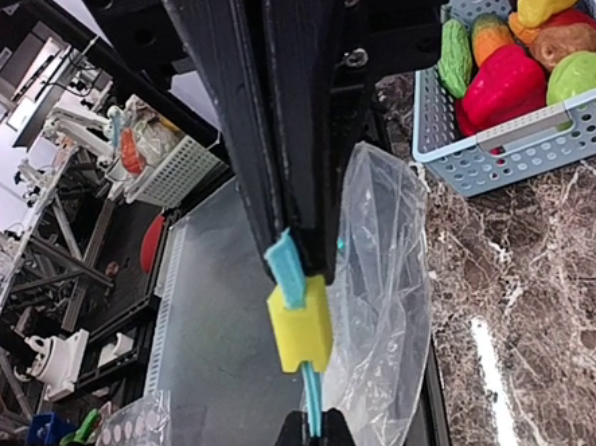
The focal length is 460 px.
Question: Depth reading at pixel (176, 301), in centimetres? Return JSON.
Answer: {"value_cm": 76.6}

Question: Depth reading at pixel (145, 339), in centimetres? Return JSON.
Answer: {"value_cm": 78.1}

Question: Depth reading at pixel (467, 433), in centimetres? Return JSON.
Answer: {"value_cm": 31.6}

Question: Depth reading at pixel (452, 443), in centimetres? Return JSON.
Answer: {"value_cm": 32.0}

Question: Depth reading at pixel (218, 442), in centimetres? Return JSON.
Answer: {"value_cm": 50.5}

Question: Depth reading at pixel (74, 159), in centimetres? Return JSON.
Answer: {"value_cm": 365.5}

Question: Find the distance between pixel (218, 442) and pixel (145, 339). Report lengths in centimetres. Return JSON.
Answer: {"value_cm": 33.2}

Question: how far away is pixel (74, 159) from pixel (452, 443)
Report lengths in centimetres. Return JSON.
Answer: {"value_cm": 398.2}

